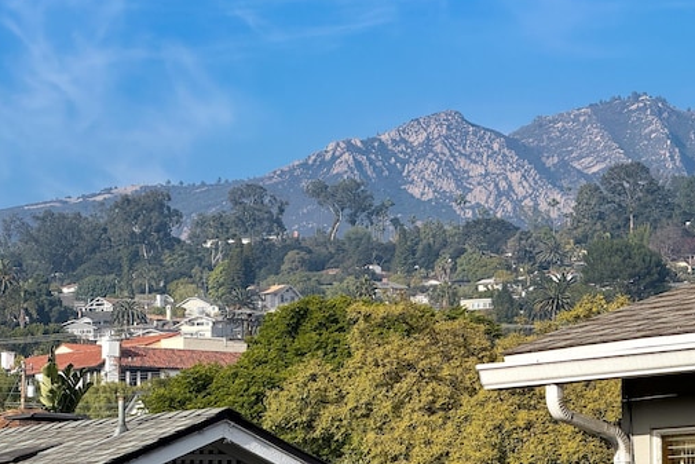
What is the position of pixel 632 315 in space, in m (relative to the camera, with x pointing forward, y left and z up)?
(12.61, -1.91, -0.56)

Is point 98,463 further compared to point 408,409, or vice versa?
point 408,409

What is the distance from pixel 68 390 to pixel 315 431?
9943mm

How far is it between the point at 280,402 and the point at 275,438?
6062 cm

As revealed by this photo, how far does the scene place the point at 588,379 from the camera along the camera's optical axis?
38.6 feet

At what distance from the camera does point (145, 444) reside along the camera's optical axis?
1272 centimetres

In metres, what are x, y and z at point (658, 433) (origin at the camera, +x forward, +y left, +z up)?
(11.98, -1.98, -1.28)

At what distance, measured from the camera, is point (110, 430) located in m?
14.4

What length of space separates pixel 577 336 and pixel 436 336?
57.4m

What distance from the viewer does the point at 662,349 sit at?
36.8ft

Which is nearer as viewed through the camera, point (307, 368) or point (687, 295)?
point (687, 295)

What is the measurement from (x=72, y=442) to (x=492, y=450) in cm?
4227

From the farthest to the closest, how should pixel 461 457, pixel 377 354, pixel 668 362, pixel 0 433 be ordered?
pixel 377 354 > pixel 461 457 > pixel 0 433 > pixel 668 362

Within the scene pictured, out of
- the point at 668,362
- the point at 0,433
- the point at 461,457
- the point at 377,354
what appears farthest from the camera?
the point at 377,354

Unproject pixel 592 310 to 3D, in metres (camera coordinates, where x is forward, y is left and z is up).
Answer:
(64.96, -8.46, -2.71)

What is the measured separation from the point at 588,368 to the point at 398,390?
54035mm

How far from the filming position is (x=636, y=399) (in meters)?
12.2

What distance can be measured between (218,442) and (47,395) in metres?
59.8

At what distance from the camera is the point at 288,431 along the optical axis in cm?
7217

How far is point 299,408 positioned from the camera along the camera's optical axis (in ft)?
236

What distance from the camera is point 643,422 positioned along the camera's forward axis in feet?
39.8

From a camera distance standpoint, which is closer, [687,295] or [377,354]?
[687,295]

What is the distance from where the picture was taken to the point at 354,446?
67.4m
